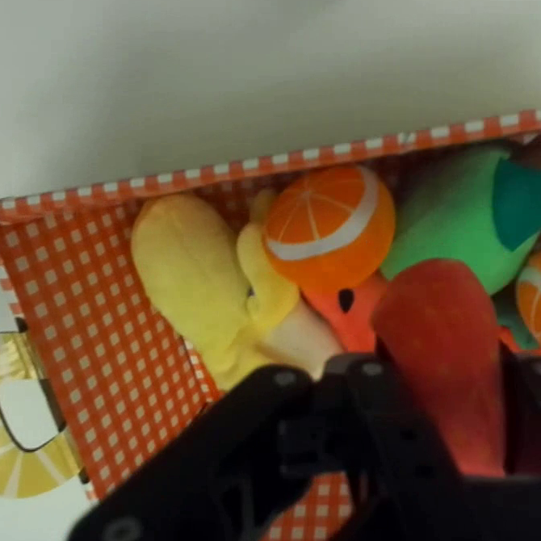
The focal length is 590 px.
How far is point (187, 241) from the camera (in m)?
0.267
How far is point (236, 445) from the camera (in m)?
0.101
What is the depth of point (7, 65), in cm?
30.2
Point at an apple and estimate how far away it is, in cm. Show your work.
Pixel: (443, 333)
Opposite edges: (403, 273), (506, 434)
Apparent size = √((506 - 403)² + (434 - 273)²) = 191 px
Actual size ≈ 4.9 cm
Distance = focal length · actual size / apparent size = 590 · 4.9 / 191 = 15.1 cm
